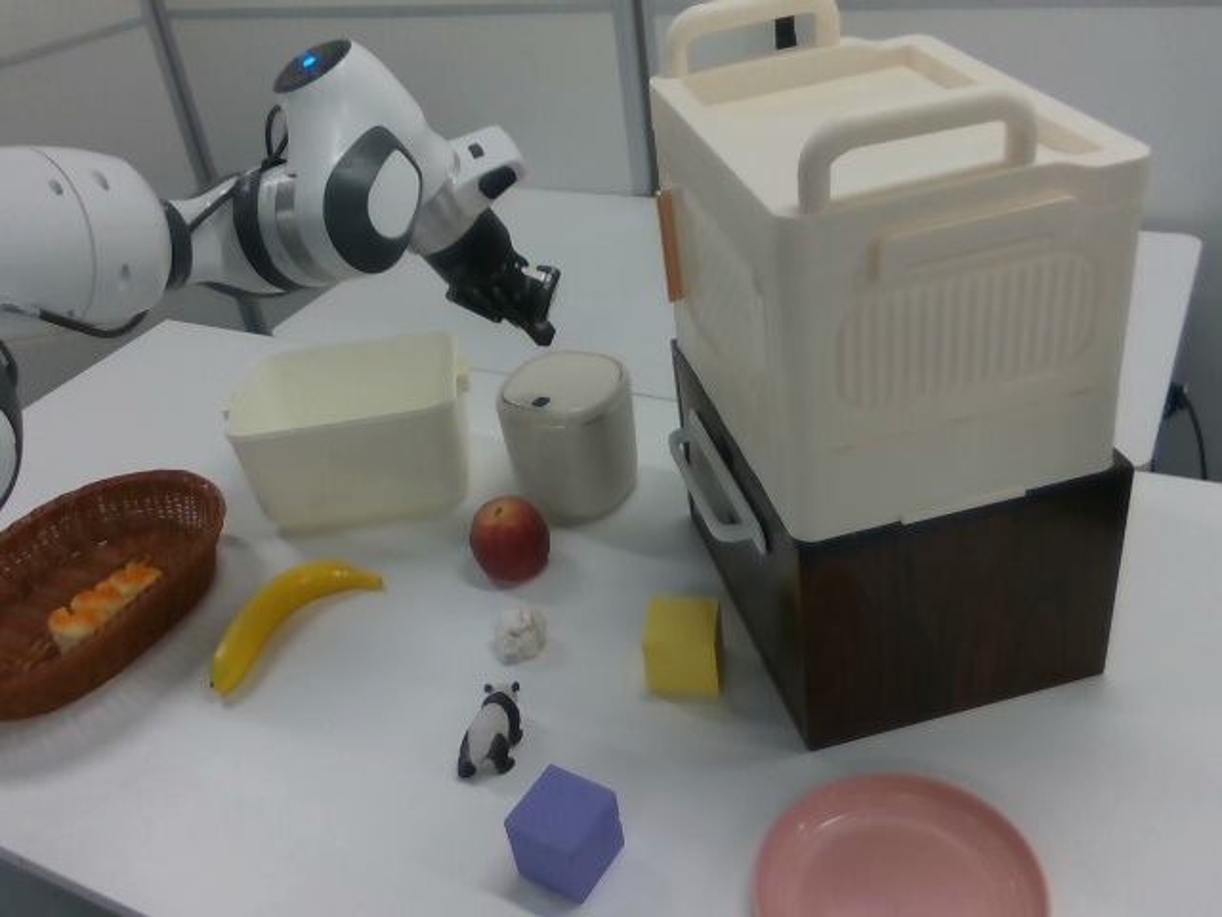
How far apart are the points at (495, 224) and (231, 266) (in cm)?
23.2
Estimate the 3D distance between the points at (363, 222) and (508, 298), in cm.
23.2
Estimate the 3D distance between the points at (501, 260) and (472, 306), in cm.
9.8
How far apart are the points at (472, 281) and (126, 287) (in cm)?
38.6
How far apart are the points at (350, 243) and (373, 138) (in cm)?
8.6
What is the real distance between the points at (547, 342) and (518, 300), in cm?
6.6
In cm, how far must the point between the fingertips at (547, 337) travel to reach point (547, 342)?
1.3
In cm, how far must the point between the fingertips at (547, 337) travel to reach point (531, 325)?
3.6
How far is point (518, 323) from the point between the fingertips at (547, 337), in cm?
4.2
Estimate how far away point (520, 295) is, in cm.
106.4
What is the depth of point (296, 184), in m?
0.853
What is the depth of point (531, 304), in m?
1.098
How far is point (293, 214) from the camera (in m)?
0.851
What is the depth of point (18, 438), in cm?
58.2
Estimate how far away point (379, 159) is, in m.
0.860
